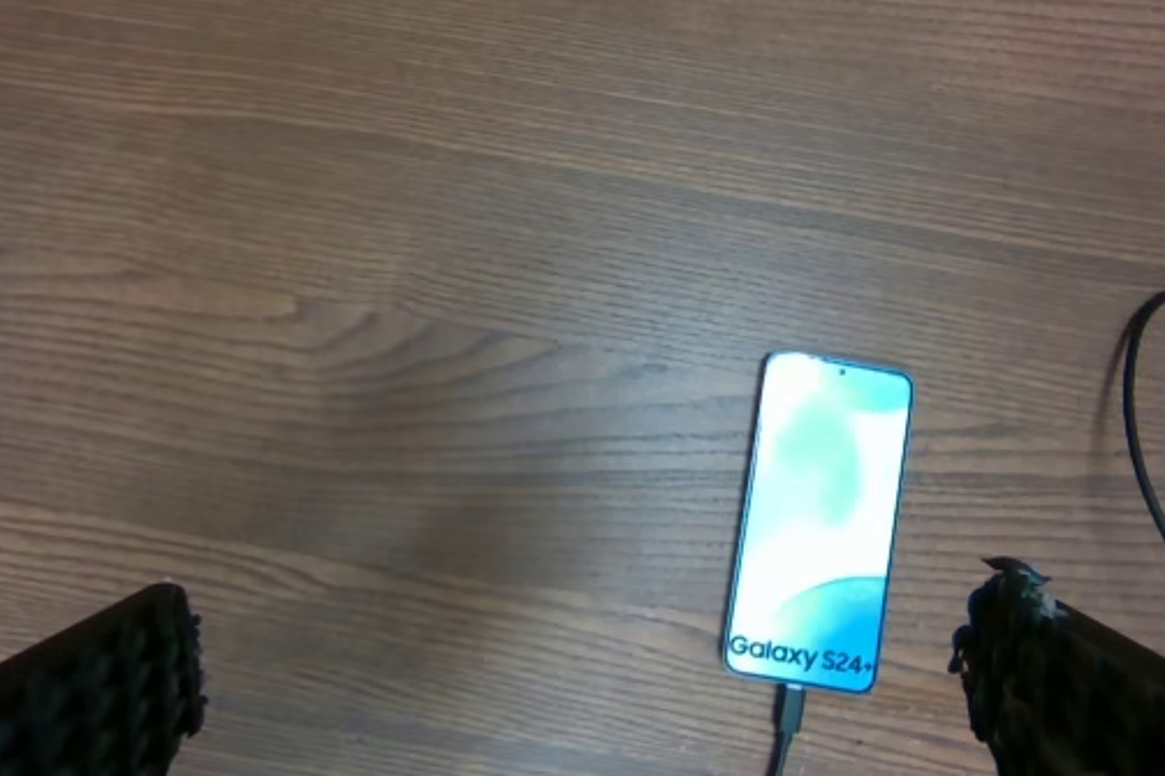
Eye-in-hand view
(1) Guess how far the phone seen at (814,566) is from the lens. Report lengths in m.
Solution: roughly 0.364 m
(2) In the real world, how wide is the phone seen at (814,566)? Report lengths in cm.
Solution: roughly 7.4 cm
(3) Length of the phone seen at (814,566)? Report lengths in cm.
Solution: roughly 15.9 cm
